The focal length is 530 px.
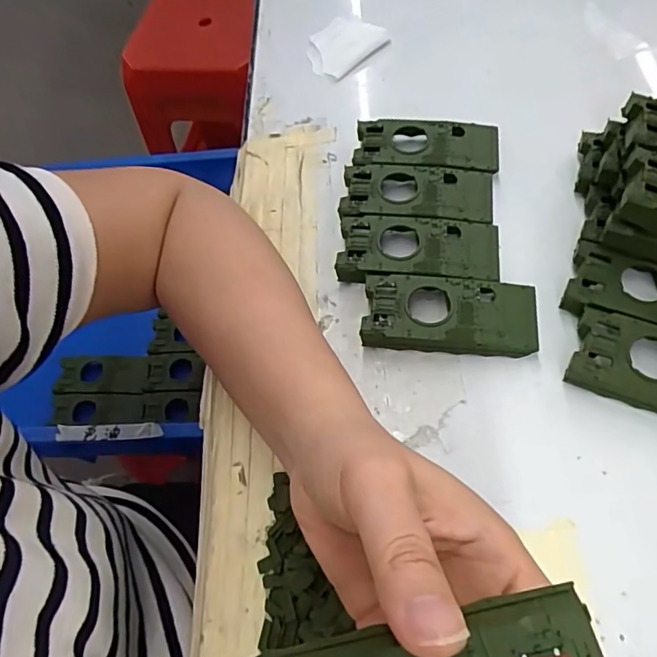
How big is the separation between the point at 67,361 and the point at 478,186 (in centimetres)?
49.4

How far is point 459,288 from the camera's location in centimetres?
33.0

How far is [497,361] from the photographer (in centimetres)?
32.2

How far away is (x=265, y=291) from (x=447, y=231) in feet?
0.475

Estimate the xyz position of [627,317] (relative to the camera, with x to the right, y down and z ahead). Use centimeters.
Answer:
(17.3, -0.6, 30.4)

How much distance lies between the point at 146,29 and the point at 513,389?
3.224 ft

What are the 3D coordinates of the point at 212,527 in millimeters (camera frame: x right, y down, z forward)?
(-66, 112, 298)

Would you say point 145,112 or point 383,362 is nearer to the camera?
point 383,362

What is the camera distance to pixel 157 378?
1.911ft

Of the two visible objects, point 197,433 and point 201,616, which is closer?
point 201,616

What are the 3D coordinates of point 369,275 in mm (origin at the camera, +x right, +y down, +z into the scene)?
(26, -34, 341)

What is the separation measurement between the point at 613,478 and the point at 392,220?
20.4 centimetres

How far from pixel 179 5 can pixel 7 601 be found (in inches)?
40.87

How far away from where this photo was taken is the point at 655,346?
1.019 feet

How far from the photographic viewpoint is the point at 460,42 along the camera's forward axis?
1.631 feet

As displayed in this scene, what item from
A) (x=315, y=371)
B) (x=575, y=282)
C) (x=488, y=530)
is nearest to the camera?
(x=488, y=530)

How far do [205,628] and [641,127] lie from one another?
373 millimetres

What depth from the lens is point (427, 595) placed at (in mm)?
136

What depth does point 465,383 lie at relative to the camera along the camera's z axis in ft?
1.050

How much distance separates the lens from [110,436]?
19.90 inches

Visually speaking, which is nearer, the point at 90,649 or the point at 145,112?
the point at 90,649

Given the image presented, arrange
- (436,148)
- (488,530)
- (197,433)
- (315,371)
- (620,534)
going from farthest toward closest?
(197,433) → (436,148) → (620,534) → (315,371) → (488,530)

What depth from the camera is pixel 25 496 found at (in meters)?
0.256
